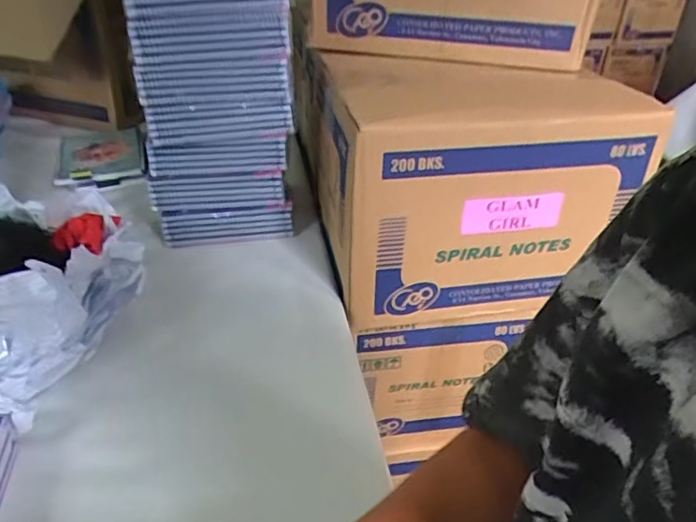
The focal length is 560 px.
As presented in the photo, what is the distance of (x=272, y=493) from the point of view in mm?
531

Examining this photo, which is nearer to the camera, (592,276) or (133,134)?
(592,276)

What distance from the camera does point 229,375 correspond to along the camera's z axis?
2.187 feet

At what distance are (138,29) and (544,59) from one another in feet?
1.793

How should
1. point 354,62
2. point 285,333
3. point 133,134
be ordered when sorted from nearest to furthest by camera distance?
point 285,333
point 354,62
point 133,134

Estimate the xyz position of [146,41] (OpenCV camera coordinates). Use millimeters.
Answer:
(-251, -273, 699)

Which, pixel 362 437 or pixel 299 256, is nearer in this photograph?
pixel 362 437

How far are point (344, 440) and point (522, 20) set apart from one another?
617 millimetres

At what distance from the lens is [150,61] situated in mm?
711

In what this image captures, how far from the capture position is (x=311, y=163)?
946mm

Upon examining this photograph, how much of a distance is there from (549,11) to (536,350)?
25.49 inches

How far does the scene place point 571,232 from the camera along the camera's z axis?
756 mm

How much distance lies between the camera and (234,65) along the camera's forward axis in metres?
0.700

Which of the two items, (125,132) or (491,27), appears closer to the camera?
(491,27)

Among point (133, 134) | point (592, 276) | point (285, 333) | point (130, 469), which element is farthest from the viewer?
point (133, 134)

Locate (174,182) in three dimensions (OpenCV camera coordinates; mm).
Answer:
(-258, -116, 835)

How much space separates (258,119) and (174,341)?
0.326m

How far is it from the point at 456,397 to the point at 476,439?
1.952ft

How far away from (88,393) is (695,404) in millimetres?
606

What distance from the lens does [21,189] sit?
3.325 feet

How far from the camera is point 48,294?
57.5 centimetres

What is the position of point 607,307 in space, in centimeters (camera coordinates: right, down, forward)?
(10.6, 1.9, 23.0)

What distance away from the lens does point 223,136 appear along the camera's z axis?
80.8 centimetres
